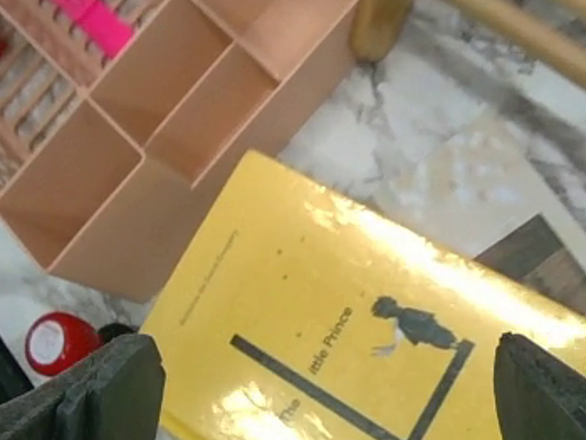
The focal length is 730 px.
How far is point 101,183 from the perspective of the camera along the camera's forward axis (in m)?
0.462

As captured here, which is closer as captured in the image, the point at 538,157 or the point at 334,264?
the point at 334,264

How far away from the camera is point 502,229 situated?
347 millimetres

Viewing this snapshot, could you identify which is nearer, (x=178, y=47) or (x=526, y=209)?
(x=526, y=209)

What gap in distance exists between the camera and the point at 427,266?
339mm

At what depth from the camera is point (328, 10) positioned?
0.447 meters

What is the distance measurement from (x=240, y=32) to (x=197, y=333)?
0.195 m

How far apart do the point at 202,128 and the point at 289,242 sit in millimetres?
104

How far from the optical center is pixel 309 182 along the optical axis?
378mm

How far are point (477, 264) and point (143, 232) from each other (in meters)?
0.194

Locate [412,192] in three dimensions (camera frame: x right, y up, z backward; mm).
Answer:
(62, 14, -371)

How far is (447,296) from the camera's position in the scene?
1.086 ft

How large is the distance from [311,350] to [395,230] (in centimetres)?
7.0

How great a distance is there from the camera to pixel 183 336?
38.1 cm

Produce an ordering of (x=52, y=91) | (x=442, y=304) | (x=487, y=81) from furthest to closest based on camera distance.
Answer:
(x=52, y=91) > (x=487, y=81) > (x=442, y=304)

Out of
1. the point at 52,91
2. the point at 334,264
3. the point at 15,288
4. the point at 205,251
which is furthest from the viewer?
the point at 52,91

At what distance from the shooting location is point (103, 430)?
116 millimetres

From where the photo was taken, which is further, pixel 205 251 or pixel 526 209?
pixel 205 251

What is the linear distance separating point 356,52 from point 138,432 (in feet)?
1.132

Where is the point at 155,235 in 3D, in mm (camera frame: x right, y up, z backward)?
(-79, -10, -431)

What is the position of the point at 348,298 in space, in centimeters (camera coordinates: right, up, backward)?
(2.7, -3.8, -35.0)

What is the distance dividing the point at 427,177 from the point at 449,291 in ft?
0.219

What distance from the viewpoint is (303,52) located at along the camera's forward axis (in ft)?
1.461
